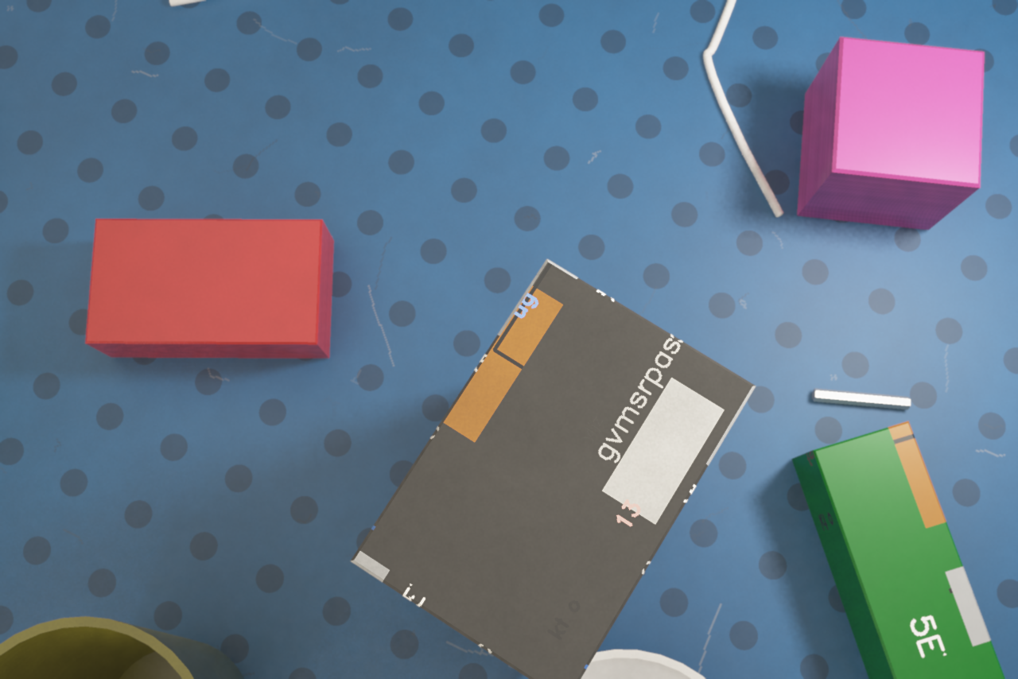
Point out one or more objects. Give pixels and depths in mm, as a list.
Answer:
- block [891, 133]: 433 mm
- box [554, 477]: 294 mm

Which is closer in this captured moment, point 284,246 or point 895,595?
point 895,595

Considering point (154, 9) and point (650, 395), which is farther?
point (154, 9)

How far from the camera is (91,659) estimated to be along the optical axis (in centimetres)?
40.7

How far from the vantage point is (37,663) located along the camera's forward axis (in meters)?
0.37

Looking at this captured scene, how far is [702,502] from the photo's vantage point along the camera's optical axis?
46.1 centimetres

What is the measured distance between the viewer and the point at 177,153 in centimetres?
49.3

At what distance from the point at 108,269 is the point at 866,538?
1.029 ft

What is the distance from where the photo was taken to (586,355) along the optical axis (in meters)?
0.30

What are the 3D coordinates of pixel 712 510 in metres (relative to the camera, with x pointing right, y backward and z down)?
(0.083, -0.460, 0.070)

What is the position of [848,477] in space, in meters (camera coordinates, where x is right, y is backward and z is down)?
(0.130, -0.428, 0.053)

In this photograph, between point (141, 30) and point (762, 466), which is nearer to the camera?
point (762, 466)

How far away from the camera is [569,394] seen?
0.30m

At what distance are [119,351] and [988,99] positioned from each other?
38.9 cm

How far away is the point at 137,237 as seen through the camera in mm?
453

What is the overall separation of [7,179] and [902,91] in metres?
0.38

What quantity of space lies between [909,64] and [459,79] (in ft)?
0.62

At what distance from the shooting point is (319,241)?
0.45 metres
